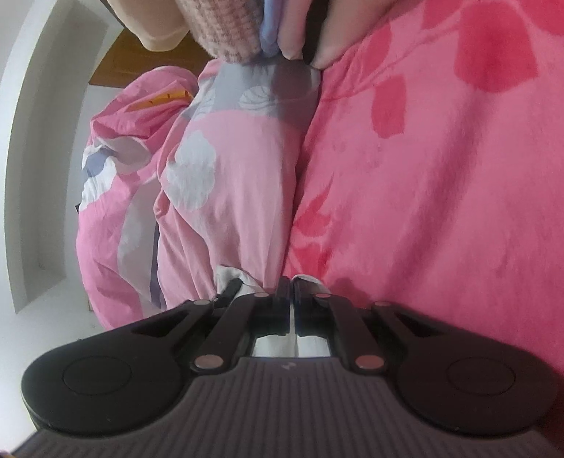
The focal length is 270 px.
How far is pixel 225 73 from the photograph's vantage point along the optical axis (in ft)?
0.835

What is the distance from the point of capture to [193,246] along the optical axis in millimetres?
312

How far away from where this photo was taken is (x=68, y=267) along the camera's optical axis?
2.136m

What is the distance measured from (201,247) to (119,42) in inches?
87.56

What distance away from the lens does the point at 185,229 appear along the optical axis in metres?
0.317

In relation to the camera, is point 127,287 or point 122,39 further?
point 122,39

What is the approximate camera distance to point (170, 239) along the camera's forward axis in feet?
1.103

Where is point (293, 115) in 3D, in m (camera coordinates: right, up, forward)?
(0.010, 0.103, 0.234)

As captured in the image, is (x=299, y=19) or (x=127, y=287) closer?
(x=299, y=19)

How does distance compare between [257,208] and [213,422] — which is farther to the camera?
[257,208]

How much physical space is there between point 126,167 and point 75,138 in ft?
7.152

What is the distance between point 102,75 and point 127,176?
1.907 metres

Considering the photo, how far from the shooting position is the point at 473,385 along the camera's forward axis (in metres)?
0.044

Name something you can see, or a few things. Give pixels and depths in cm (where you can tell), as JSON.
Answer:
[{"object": "crumpled pink quilt", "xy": [225, 183], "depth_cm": 26.7}, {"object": "pink floral bedsheet", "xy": [448, 175]}, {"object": "white shirt", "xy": [228, 276]}]

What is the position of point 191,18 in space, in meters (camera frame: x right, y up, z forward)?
(-0.085, 0.193, 0.187)

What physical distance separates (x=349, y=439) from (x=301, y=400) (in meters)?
0.014

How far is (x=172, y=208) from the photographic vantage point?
322mm

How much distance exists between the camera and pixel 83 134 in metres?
1.813
